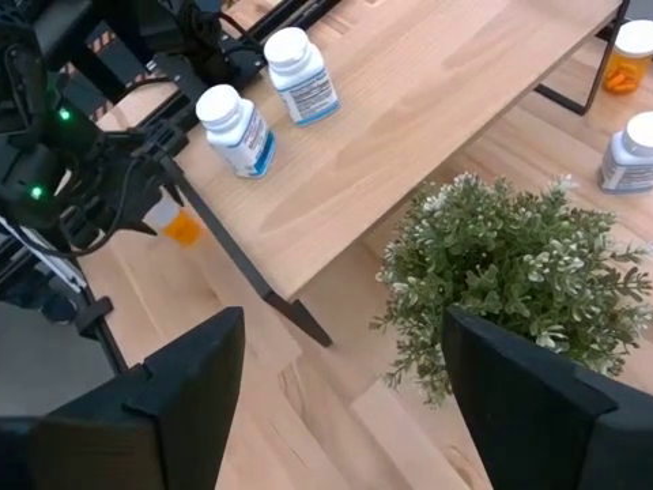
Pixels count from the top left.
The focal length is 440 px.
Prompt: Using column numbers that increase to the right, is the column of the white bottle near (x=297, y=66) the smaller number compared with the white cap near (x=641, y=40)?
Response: yes

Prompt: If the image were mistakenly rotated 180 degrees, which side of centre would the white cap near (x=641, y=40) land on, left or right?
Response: left

